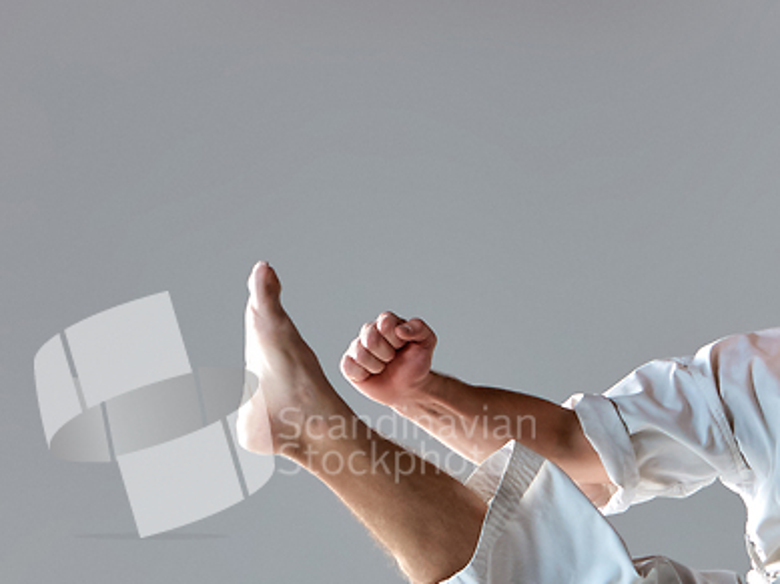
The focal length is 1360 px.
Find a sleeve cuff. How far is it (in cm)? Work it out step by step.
Location: (608, 450)
Edges: (592, 394), (624, 510)
Size in the image = √((624 − 592)² + (510 − 394)²) = 120 px
Real size ≈ 15.0 cm
Distance from the camera = focal length × real size ÷ size in the image = 1360 × 15.0 ÷ 120 = 170.0 cm
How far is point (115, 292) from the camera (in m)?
2.146
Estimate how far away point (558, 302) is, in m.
2.203
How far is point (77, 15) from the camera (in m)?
2.171
